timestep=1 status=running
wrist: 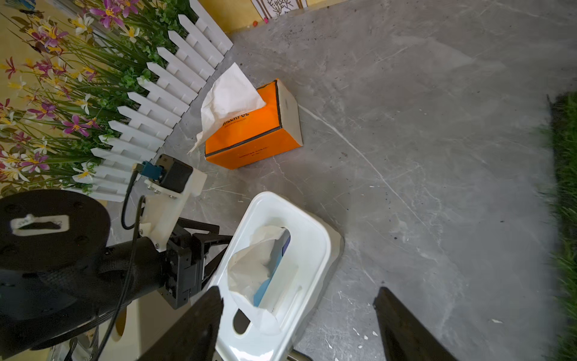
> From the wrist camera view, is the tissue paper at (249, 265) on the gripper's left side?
Yes
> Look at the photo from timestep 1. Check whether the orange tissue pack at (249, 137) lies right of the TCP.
No
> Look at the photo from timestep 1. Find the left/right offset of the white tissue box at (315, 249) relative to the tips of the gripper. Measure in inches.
right: 0.9
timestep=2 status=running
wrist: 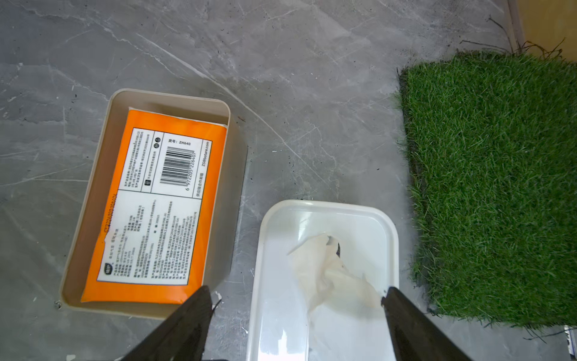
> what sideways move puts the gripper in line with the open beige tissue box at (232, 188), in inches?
left: 2.8
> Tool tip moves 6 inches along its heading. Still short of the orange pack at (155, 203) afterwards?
No
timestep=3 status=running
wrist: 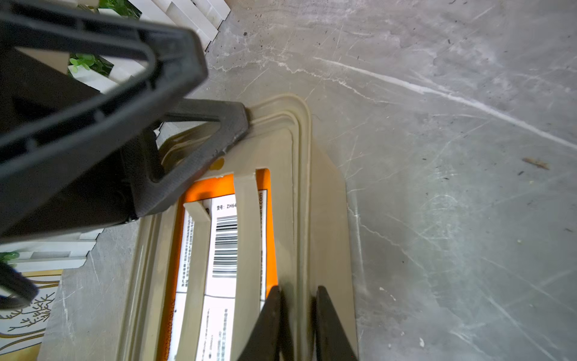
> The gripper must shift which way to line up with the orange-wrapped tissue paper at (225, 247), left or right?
left
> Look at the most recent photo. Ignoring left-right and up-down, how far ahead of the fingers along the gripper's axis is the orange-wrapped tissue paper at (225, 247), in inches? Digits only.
1.2
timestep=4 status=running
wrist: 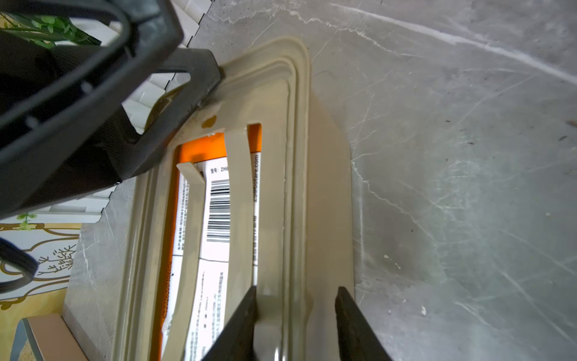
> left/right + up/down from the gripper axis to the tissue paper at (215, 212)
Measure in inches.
left: 1.9, then up: 0.8
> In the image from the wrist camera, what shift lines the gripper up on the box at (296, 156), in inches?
right: 0.0, then up: 2.2
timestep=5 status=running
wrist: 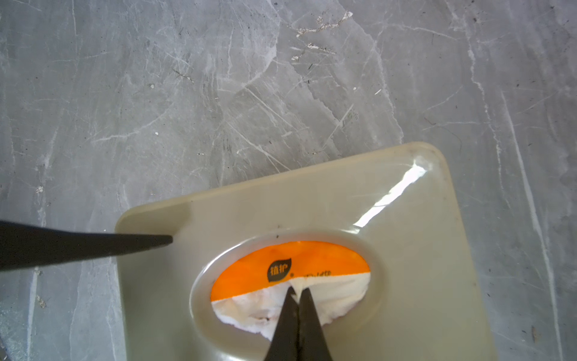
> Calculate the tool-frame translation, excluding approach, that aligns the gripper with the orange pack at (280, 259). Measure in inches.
left: 0.3, then up: 0.0
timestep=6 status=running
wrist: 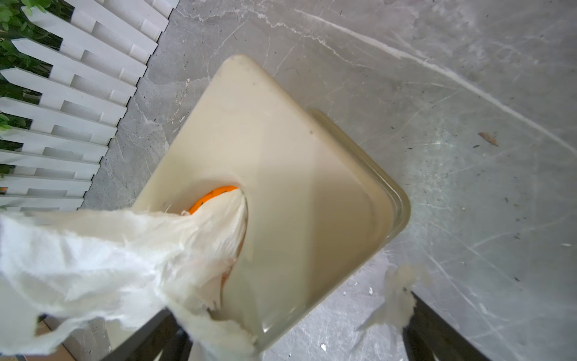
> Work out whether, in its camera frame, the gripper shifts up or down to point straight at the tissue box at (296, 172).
up
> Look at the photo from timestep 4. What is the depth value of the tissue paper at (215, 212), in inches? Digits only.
4.7
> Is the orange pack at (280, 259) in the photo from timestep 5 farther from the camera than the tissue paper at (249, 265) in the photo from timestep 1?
No
